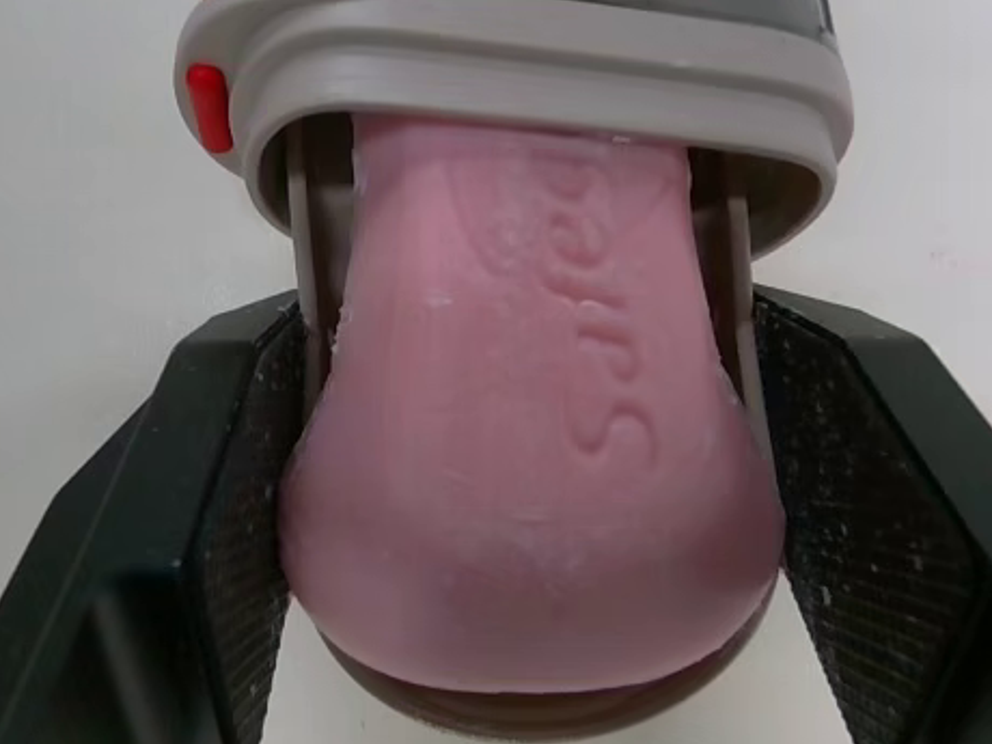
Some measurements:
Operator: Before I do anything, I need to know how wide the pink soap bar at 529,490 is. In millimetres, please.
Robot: 39
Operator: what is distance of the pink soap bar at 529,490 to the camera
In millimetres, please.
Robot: 70
